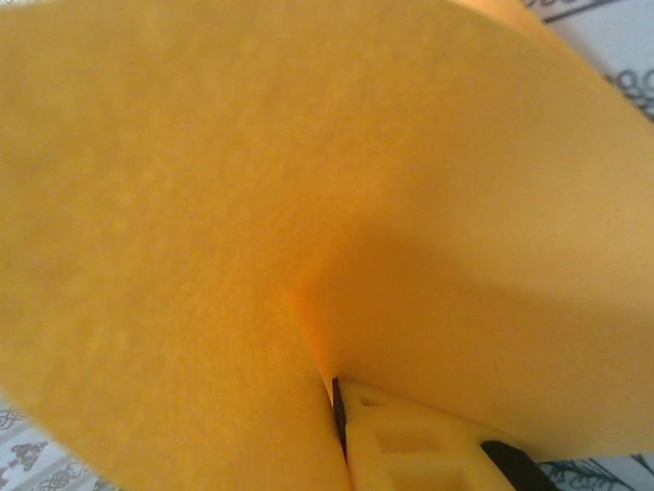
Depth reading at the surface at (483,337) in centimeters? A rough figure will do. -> 6 cm
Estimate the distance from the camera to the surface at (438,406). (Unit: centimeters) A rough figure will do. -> 7 cm
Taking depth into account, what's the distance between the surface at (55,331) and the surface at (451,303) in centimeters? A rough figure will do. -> 5 cm
